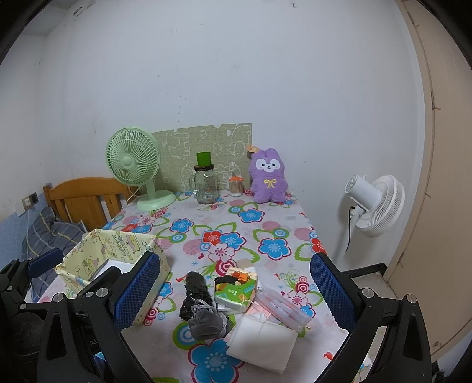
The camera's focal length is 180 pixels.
For someone standing across from the camera and looking straight back at it, is the purple plush rabbit to the left or right of the white standing fan located at (x=375, y=203)?
A: right
B: left
=> A
Would a right-to-left scan of this photo reach the green desk fan located at (x=134, y=168) before the green tissue pack?
A: no
B: yes
=> A
If this shot were displayed unmirrored, unlike a selfie preview, is the green tissue pack on the right or left of the white standing fan located at (x=375, y=203)?
A: left
B: right
=> A
Which side, right or left, should the arm veer to avoid clipping the yellow cartoon-print fabric box located at (x=97, y=259)?
A: left
B: right
=> B
If the grey drawstring pouch is tapped gently on its right side as the camera sees it, so it shifts a bit, are the green desk fan located at (x=134, y=168) and the grey drawstring pouch closer together or further apart afterwards?
A: further apart
B: closer together
=> B
